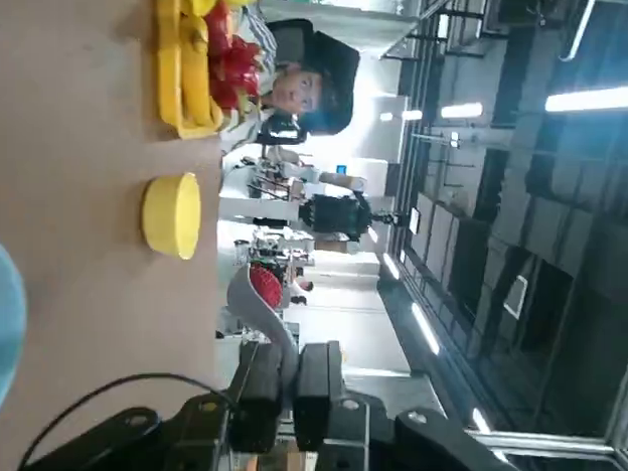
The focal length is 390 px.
Q1. Tell me the distance from the viewpoint to the yellow bowl at x=172, y=215. I need it in metres. Reply in plain English.
A1. In this image, the depth of the yellow bowl at x=172, y=215 is roughly 0.47 meters.

Q2. between pixel x=586, y=295 and the person at x=310, y=88 which is further from camera
Reply in plain English.
A2. Out of pixel x=586, y=295 and the person at x=310, y=88, the one further from the camera is pixel x=586, y=295.

Q3. How far off is pixel x=514, y=17 from whoever took this picture? I need it in metres. Reply in plain English.
A3. From the viewpoint of this photo, pixel x=514, y=17 is 5.11 meters away.

Q4. How far off is pixel x=271, y=108 from whoever took this picture? I need it in metres. Reply in plain English.
A4. Along the camera's viewing axis, pixel x=271, y=108 is 1.50 meters out.

Q5. Based on this photo, what's the distance between the person at x=310, y=88 and the yellow bowl at x=172, y=215? I need it in metres. Reply in plain English.
A5. The person at x=310, y=88 and the yellow bowl at x=172, y=215 sit about 1.09 meters from each other.

Q6. Figure out whether pixel x=596, y=340 or pixel x=91, y=142 is nearer the camera. Reply in plain English.
A6. When pixel x=91, y=142 and pixel x=596, y=340 are compared by distance to the camera, the closer is pixel x=91, y=142.

Q7. Work out how far pixel x=206, y=197 is from the camera's viewpoint. I need it in metres. Reply in plain English.
A7. The scene depth at pixel x=206, y=197 is 0.81 meters.

Q8. How far does pixel x=76, y=275 lie from the point of view of this shot? I need it in metres. Reply in plain English.
A8. Pixel x=76, y=275 is at a depth of 0.36 meters.

